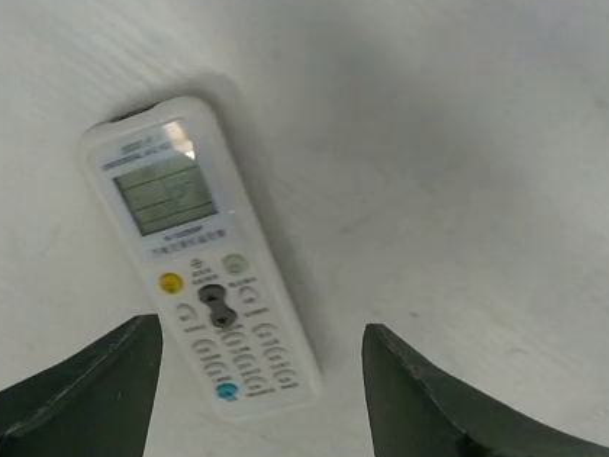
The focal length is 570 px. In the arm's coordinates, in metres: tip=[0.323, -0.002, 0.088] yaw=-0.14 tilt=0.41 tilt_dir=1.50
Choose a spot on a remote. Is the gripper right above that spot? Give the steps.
Remote: at (163, 174)
Spot straight below the gripper: (275, 221)
Offset right in the image ≈ -0.036 m
Offset up in the image ≈ 0.025 m
Image right, in the arm's axes = (cos(yaw), sin(yaw)) = (cos(-0.14), sin(-0.14)) = (0.990, -0.140)
Image up, in the arm's axes = (-sin(yaw), cos(yaw)) = (0.140, 0.990)
Move = offset right · image right + offset up · image up = -0.036 · (0.990, -0.140) + 0.025 · (0.140, 0.990) = (-0.032, 0.030) m
Goal = tip + move = (0.323, -0.002) + (-0.032, 0.030) = (0.291, 0.028) m
Distance to move = √((-0.032)² + 0.030²) = 0.044 m
Lined up (within 0.02 m)? 0.044 ≥ 0.02, so no
